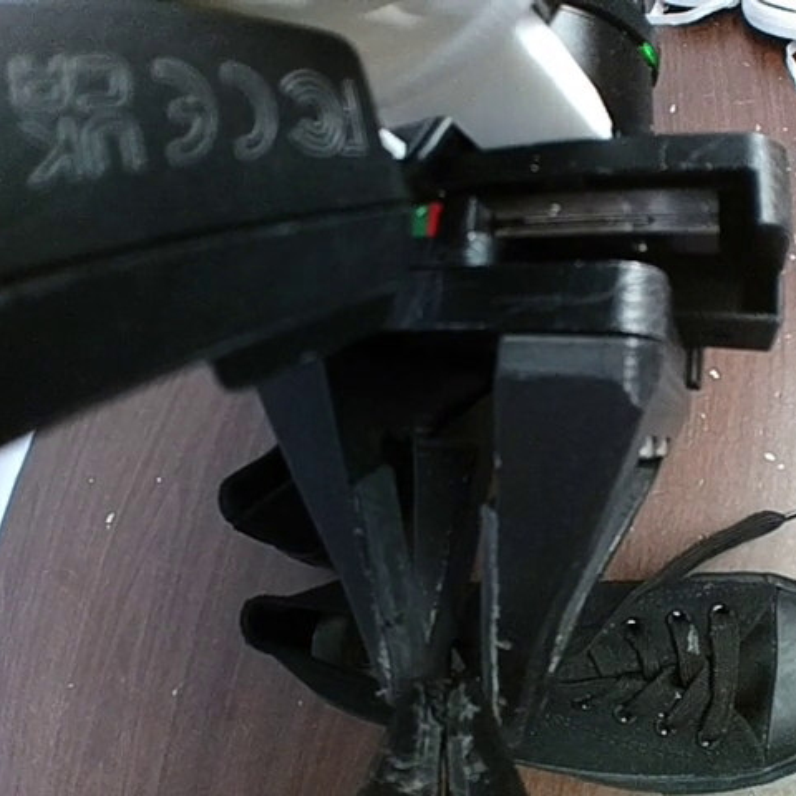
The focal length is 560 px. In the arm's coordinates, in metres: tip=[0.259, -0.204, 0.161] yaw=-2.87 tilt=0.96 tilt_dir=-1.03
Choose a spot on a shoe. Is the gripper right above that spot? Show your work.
Shoe: at (700, 684)
Going straight down, the gripper lands at: (563, 691)
Gap right in the picture: about 0.056 m
Gap up in the picture: about -0.001 m
Picture right, in the arm's axes = (cos(yaw), sin(yaw)) = (cos(-2.87), sin(-2.87)) = (-0.963, -0.268)
Picture up, in the arm's axes = (-sin(yaw), cos(yaw)) = (0.268, -0.963)
Move = gap right * picture right + gap up * picture up = 0.056 * (-0.963, -0.268) + (-0.001) * (0.268, -0.963) = (-0.054, -0.014) m
Target = tip + move = (0.259, -0.204) + (-0.054, -0.014) = (0.205, -0.218) m
Distance to move = sqrt((-0.054)^2 + (-0.014)^2) = 0.056 m
Lined up (within 0.02 m)? 0.056 >= 0.02, so no
